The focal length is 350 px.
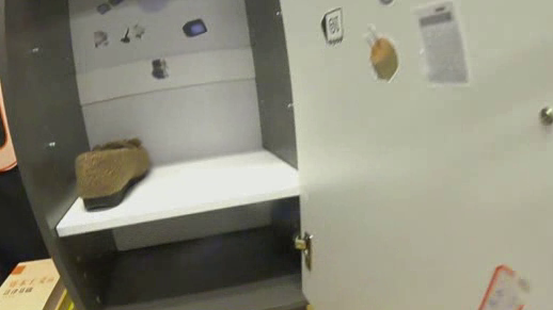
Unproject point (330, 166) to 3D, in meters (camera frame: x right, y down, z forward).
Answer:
(0.057, 0.013, 0.371)

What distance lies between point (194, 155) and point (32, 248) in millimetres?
586

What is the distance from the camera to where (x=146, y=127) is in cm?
65.9

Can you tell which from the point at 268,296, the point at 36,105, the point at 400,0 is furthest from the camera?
the point at 268,296

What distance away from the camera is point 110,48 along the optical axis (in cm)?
61.2

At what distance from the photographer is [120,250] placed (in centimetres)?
64.2

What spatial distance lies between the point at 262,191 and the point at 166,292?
0.253 metres

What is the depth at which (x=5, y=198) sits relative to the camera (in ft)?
2.385

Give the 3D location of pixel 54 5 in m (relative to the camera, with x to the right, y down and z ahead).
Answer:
(-0.364, -0.331, 0.476)

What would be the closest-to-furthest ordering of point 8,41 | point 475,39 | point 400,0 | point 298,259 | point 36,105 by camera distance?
point 475,39 → point 400,0 → point 8,41 → point 36,105 → point 298,259

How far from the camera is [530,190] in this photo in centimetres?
15.2

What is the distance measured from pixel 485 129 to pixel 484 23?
0.072 meters

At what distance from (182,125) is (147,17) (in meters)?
0.271

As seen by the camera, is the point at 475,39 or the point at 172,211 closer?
the point at 475,39

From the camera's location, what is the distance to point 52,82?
0.453 metres

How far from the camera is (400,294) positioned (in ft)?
0.876

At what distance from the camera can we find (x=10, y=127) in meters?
0.311

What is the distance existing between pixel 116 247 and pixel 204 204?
13.51 inches

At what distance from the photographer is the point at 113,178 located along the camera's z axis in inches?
16.91

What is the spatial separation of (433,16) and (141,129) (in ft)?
1.933

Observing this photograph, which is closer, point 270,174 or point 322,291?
point 322,291

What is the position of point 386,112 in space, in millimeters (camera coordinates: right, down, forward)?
(87, -41, 268)

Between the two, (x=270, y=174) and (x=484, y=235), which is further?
(x=270, y=174)
